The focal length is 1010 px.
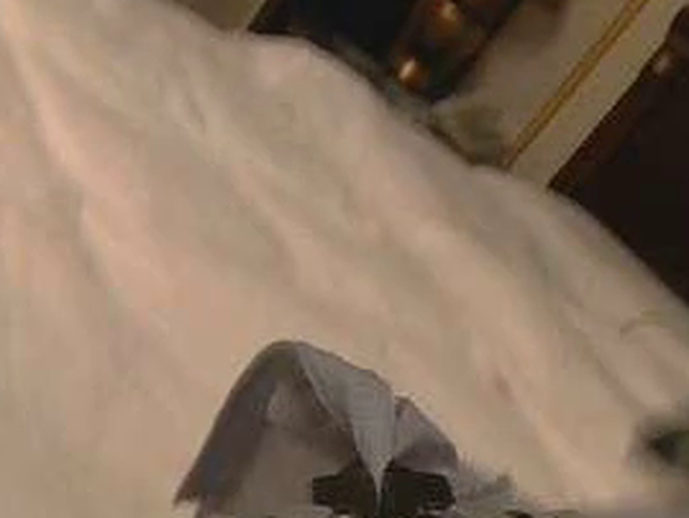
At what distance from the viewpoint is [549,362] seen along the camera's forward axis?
1128 mm

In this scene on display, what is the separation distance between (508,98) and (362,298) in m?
1.933

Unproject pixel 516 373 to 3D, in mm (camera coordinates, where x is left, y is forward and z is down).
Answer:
(-186, 1106, 124)

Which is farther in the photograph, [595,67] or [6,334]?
[595,67]

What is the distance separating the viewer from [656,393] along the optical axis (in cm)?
123.5

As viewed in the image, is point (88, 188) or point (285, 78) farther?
point (285, 78)

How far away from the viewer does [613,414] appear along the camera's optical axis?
1088mm

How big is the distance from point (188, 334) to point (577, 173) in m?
1.904

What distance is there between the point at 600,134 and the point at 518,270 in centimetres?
127.0

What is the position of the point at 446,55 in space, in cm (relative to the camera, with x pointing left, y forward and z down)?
(-27.6, 274.3, -55.1)

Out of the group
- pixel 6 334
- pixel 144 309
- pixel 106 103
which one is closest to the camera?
pixel 6 334

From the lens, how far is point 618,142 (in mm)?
2435

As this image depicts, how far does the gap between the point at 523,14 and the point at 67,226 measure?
2.399m

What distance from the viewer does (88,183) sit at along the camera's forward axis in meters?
0.805

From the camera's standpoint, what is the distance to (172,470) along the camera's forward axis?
577 mm

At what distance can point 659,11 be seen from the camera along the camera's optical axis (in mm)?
2556

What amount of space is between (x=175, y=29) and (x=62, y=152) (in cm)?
77.3

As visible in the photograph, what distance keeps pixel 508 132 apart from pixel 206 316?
7.021 feet

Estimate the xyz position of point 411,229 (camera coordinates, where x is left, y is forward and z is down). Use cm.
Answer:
(-8.7, 133.8, -3.9)

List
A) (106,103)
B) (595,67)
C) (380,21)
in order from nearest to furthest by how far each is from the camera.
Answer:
(106,103) < (595,67) < (380,21)

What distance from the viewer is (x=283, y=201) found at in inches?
44.86

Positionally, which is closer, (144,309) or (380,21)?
(144,309)

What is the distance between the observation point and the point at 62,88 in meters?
0.959
